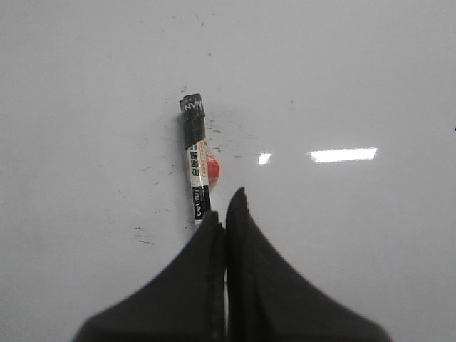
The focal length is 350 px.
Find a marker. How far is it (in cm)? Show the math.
Pixel: (192, 110)
Edges: (187, 160), (206, 158)
Apparent size = sqrt((206 - 187)**2 + (160 - 158)**2) = 19 px
True size ~ 1.7 cm
Distance = focal length * true size / apparent size = 350 * 1.7 / 19 = 31.3 cm
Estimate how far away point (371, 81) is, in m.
0.33
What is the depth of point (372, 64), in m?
0.33
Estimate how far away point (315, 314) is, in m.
0.06
